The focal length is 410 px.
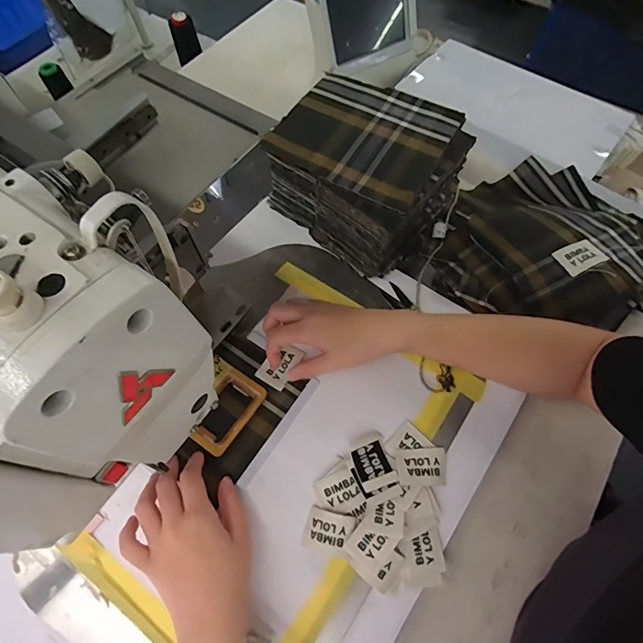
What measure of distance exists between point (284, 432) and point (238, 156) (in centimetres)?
40.3

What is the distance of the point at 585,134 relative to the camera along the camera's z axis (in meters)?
0.606

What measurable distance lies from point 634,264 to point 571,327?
0.125 meters

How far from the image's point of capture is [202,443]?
40.3 cm

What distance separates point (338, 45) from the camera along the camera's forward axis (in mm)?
576

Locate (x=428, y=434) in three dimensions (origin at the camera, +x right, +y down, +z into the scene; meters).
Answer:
(0.106, 0.113, 0.407)

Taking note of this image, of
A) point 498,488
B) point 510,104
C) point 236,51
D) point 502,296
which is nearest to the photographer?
point 498,488

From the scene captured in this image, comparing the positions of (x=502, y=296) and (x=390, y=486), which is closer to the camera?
(x=390, y=486)

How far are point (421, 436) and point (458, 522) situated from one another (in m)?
0.082

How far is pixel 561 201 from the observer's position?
21.77 inches

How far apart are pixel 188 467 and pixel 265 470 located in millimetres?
70

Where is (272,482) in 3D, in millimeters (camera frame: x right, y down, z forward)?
(-46, 153, 387)

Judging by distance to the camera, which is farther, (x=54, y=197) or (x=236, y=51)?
(x=236, y=51)

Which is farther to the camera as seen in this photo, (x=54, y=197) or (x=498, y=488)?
(x=498, y=488)

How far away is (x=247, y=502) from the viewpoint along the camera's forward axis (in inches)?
15.11

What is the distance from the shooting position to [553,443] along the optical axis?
0.423 m

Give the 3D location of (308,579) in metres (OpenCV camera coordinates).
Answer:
(-0.011, 0.225, 0.357)

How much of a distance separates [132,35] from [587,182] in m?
0.934

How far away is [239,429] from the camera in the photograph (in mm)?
408

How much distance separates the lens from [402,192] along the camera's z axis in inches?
15.17

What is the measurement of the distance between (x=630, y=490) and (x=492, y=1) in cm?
255.4

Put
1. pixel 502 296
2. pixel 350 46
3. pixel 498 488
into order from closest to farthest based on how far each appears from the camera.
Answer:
pixel 498 488
pixel 502 296
pixel 350 46

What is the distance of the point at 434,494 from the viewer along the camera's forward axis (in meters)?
0.381
